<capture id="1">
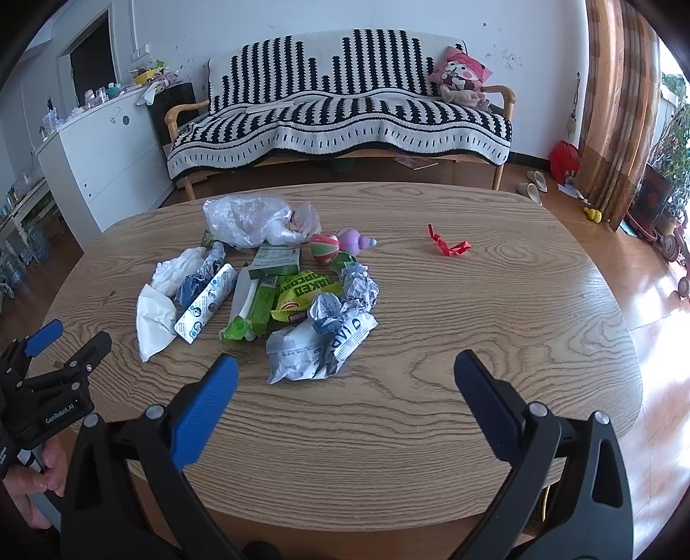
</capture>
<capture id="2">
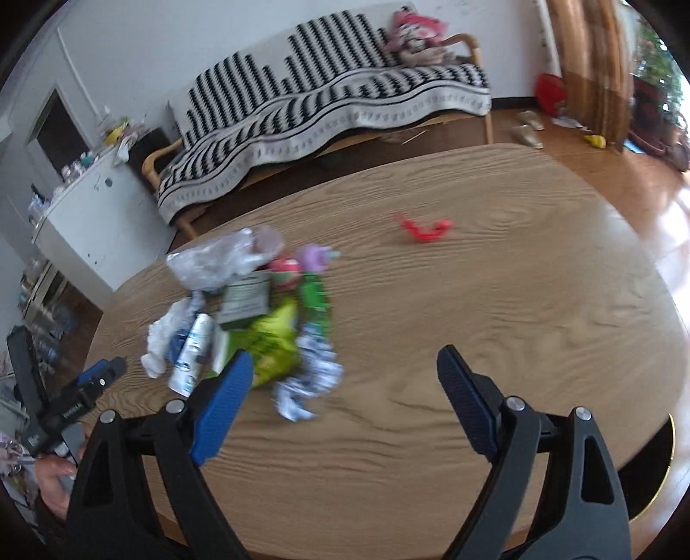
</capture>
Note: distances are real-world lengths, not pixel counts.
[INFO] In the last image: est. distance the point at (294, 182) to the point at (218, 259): 50.3 inches
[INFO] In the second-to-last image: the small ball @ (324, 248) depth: 12.3 inches
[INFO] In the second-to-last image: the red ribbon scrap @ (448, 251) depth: 13.5 inches
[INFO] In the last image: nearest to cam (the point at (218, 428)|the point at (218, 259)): the point at (218, 428)
